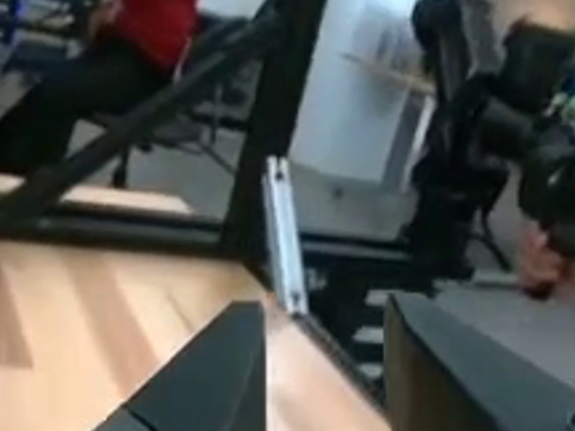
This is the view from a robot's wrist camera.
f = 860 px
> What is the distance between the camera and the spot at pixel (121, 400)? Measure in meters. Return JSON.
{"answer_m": 0.536}
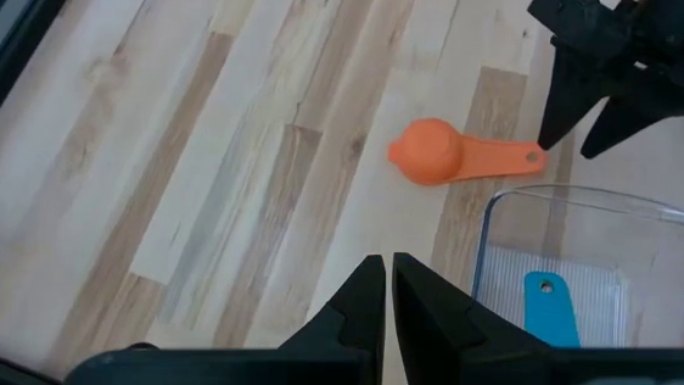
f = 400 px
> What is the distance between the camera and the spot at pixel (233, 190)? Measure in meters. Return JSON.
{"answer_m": 0.385}
